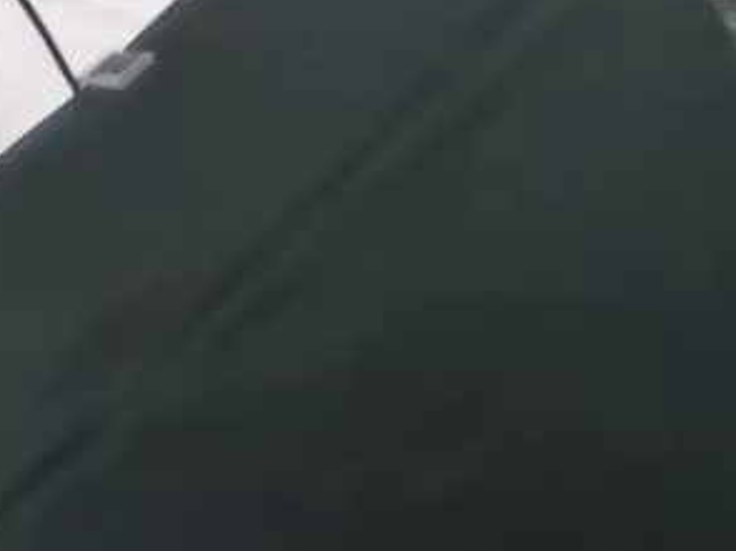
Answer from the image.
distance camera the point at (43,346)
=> 41.9 cm.
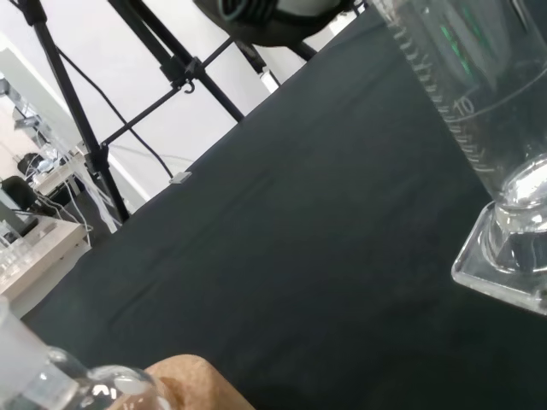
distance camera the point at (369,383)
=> 16.8 cm.
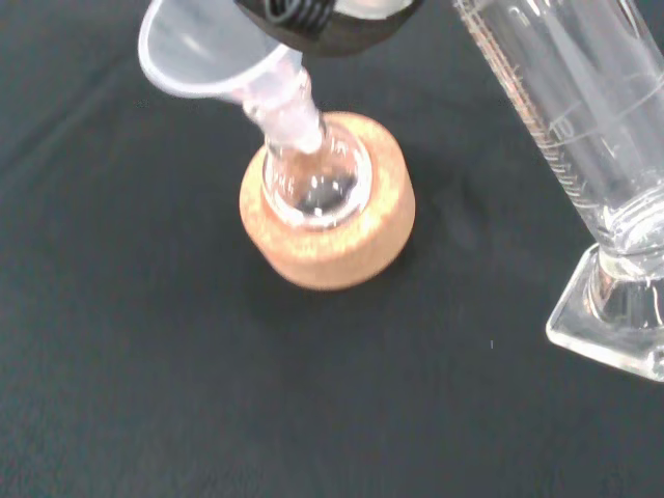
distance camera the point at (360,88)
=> 35.3 cm.
